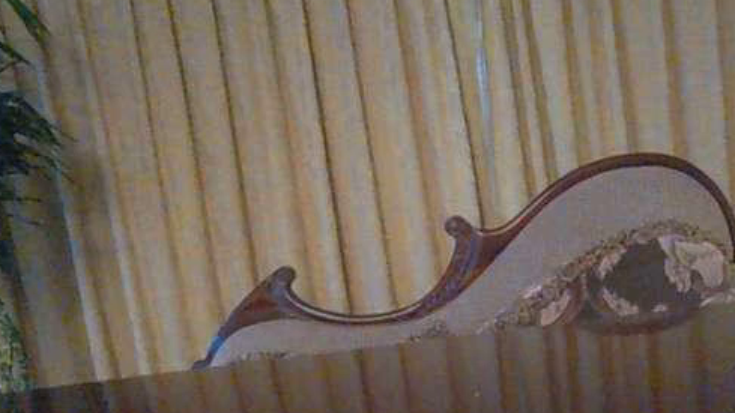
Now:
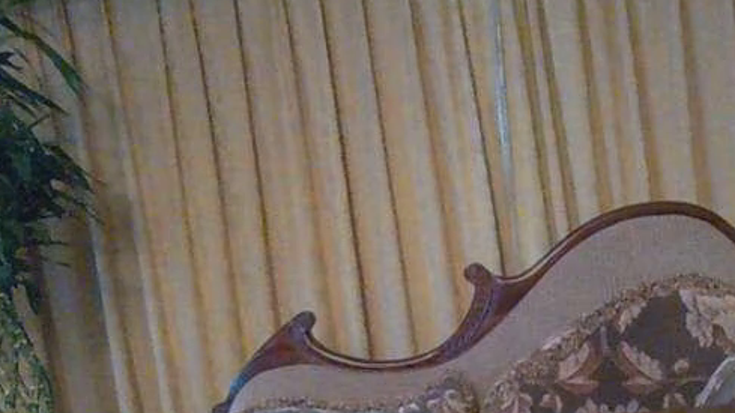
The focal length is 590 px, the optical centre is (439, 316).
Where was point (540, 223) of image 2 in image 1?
[519, 177]
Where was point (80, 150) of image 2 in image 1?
[45, 104]
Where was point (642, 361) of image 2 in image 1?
[622, 306]
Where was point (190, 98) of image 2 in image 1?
[160, 50]
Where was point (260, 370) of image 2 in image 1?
[240, 326]
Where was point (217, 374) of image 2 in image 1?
[194, 333]
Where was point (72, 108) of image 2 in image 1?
[36, 59]
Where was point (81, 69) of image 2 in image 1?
[44, 18]
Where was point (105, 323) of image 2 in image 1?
[78, 285]
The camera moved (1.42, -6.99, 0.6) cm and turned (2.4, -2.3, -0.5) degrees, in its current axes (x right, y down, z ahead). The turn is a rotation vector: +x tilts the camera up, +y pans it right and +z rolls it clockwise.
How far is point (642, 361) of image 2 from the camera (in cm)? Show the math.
Match in image 1: (622, 306)
Lens distortion: small
Without the rotation = (622, 306) rotated by (-2.4, 2.3, 0.5) degrees = (648, 332)
Disparity in y = 332 - 361 = -29 px
Pixels from centre = 332 - 316 = 16 px
Depth = (focal length * move down - pixels from centre * move ahead) / disparity = (590 * (-6.99) - 16 * 0.6) / (-29) = (-4124.1 - 9.6) / (-29) = -4133.7 / (-29) = 142.5 cm
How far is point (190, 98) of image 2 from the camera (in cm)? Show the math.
Match in image 1: (160, 50)
Lens distortion: small
Without the rotation = (160, 50) rotated by (-2.4, 2.3, 0.5) degrees = (195, 81)
Disparity in y = 81 - 98 = -17 px
Pixels from centre = 81 - 316 = -235 px
Depth = (focal length * move down - pixels from centre * move ahead) / disparity = (590 * (-6.99) - (-235) * 0.6) / (-17) = (-4124.1 - (-141)) / (-17) = -3983.1 / (-17) = 234.3 cm
